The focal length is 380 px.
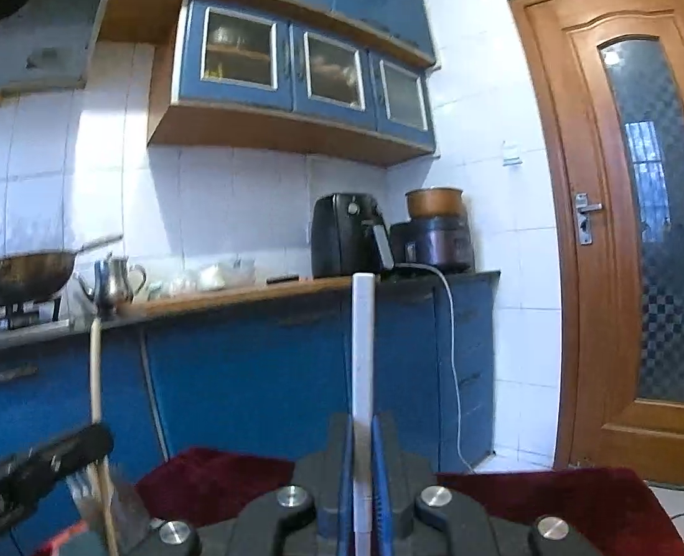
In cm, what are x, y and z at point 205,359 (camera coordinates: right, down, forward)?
(-26.6, 15.2, 69.2)

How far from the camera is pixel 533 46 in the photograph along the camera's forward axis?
1.168 m

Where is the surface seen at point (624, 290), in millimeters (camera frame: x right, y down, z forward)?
(948, 11, 1031)

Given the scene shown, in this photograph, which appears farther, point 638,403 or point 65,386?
point 638,403

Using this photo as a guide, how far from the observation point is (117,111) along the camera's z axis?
40.24 inches

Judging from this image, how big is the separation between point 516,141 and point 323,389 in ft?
3.774

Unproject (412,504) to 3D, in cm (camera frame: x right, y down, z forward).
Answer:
(1.5, 4.8, 7.1)

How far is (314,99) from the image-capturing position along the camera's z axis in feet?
3.753

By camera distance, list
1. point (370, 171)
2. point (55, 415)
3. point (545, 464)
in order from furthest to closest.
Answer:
point (370, 171), point (545, 464), point (55, 415)

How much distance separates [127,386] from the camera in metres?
0.587

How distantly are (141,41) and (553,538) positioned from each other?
5.099ft

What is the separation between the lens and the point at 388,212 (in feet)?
5.883

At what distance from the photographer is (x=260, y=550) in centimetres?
5.6

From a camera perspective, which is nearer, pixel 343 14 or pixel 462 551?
pixel 462 551

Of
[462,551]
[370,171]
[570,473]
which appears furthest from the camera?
[370,171]

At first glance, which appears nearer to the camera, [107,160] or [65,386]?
[65,386]

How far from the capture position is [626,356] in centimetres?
102.4

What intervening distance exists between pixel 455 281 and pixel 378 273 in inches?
10.42

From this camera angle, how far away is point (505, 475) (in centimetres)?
34.3

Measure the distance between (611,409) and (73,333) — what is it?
5.104 ft

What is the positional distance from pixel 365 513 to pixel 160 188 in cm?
124.0

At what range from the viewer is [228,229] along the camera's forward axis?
1.275 m

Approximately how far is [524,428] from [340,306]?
3.287 feet
